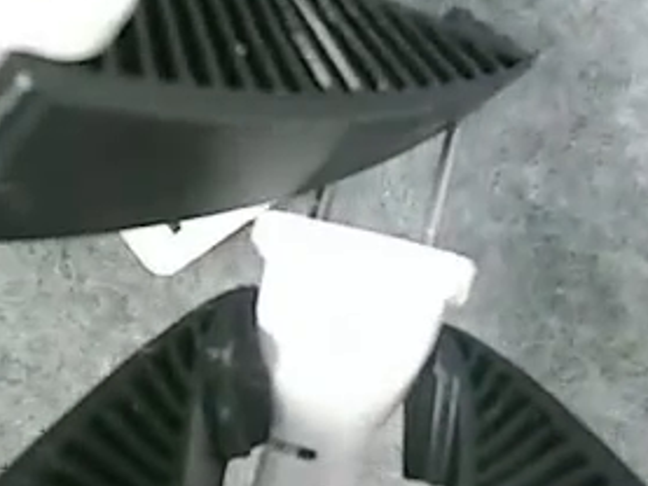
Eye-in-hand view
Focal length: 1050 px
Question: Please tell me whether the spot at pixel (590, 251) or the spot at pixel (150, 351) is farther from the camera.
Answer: Looks like the spot at pixel (590, 251).

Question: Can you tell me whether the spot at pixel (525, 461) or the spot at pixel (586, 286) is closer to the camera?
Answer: Going with the spot at pixel (525, 461).

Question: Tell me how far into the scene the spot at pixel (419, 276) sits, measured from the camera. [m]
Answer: Its depth is about 0.116 m.

